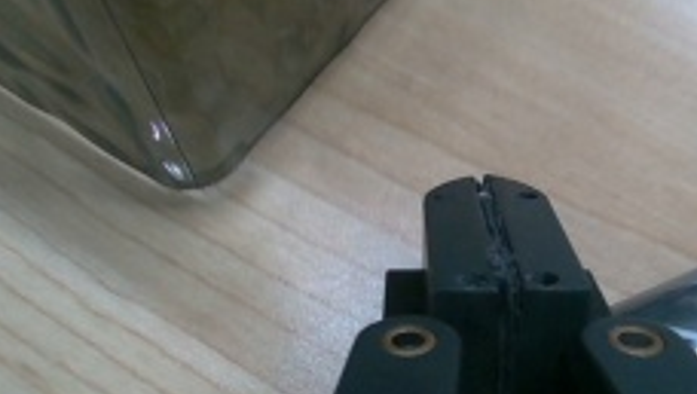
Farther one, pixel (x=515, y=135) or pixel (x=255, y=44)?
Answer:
pixel (x=515, y=135)
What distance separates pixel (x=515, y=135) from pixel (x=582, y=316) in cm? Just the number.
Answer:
6.9
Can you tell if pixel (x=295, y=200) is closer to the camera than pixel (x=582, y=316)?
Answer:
no
